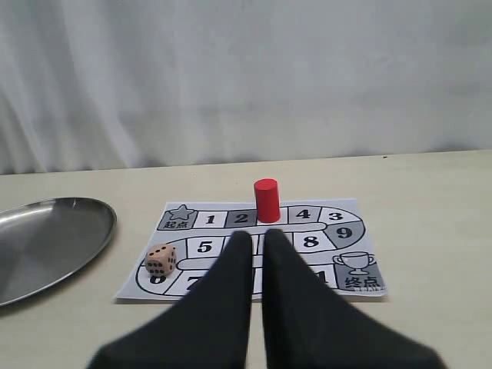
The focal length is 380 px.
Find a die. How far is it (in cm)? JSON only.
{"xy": [160, 260], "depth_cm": 44.8}
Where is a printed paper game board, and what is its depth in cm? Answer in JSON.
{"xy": [350, 286], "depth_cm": 40.8}
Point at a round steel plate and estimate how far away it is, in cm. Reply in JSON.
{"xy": [45, 239], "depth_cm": 56.8}
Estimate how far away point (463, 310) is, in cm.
36.6
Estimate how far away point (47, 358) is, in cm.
37.1
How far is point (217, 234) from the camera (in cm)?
52.9
